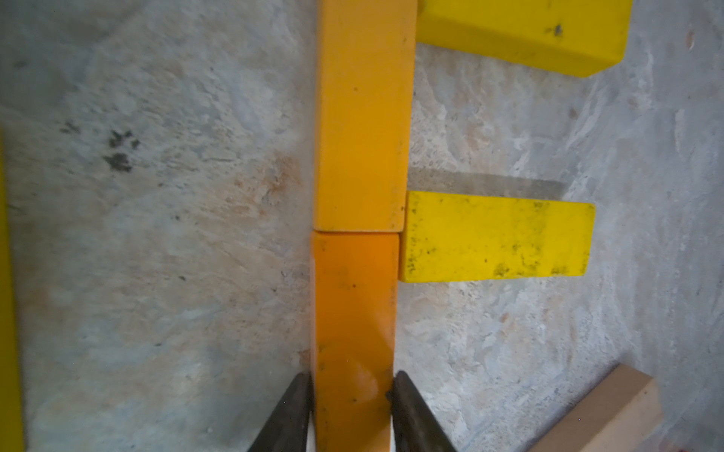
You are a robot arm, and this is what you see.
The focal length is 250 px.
Q1. Work out how much the end effector should move sideways and vertically to point at the flat orange wooden bar located at (355, 313). A rough figure will do.
A1. right 0 centimetres, up 3 centimetres

Q2. how much do i slide the jaws over and up or down so they're lined up on the yellow wooden bar located at (497, 241)
A rough figure will do.
A2. right 5 centimetres, up 4 centimetres

Q3. how far away is the flat orange wooden bar located at (355, 313) from the camera in this shot
A rough figure will do.
A3. 8 centimetres

